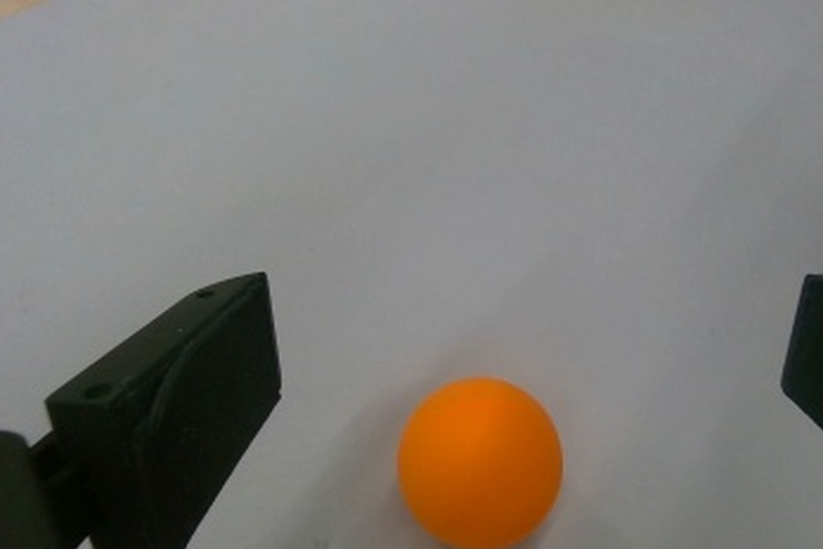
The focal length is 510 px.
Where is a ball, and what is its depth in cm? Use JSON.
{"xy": [481, 462], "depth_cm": 11.0}
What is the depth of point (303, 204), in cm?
18.3
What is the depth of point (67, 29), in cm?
21.8
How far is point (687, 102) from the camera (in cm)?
23.7
